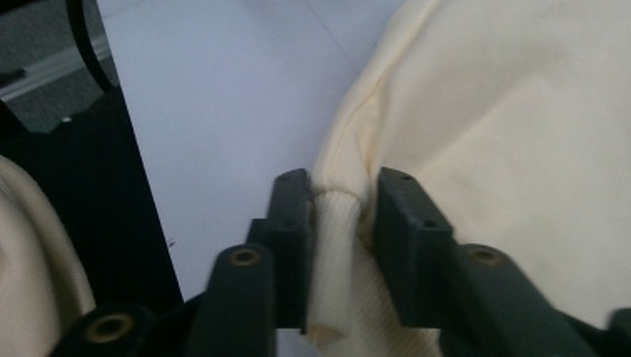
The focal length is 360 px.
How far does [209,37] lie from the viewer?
195 millimetres

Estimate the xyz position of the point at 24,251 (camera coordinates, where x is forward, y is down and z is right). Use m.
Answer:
(0.168, 0.035, -0.139)

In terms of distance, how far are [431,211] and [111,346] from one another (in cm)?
6.3

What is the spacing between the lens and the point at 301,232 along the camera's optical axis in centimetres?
7.4

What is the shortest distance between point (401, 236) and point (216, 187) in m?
0.102

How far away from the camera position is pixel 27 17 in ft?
3.790

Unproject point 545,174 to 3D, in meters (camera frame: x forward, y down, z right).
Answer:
(0.115, -0.001, 0.072)

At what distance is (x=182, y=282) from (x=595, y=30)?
0.186 meters

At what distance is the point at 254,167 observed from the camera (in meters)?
0.161

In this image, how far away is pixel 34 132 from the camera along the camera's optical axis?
297 millimetres

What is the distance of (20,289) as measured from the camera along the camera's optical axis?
160 mm

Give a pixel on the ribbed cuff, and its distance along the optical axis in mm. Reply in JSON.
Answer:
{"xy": [331, 254], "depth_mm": 82}

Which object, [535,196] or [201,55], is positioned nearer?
[535,196]

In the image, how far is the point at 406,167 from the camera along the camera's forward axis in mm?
109

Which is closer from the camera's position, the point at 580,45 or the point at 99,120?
the point at 580,45

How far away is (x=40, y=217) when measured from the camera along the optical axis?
21.3cm

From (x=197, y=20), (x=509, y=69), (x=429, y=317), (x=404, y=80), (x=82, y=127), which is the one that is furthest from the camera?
(x=82, y=127)

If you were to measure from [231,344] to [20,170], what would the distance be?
0.255 meters
